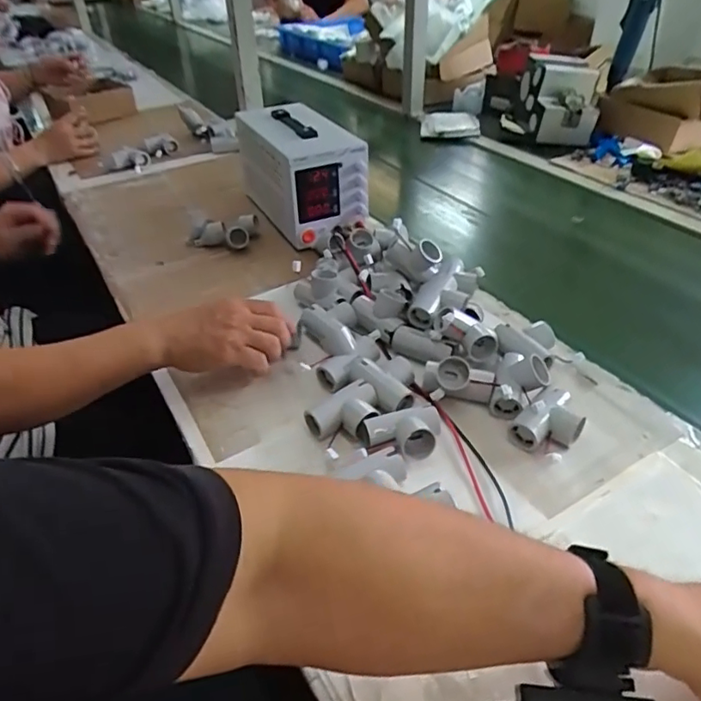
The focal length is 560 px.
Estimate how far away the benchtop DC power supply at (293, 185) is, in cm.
94.6
